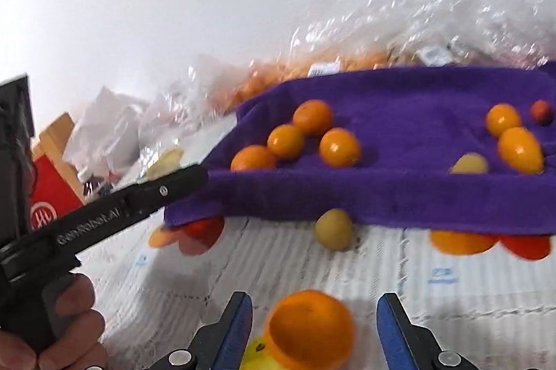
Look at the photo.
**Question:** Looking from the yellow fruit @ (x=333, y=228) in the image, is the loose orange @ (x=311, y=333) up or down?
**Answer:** down

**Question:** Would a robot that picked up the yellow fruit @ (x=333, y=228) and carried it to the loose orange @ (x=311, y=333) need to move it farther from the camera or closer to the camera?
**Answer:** closer

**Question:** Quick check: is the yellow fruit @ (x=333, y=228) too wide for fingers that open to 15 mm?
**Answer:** yes

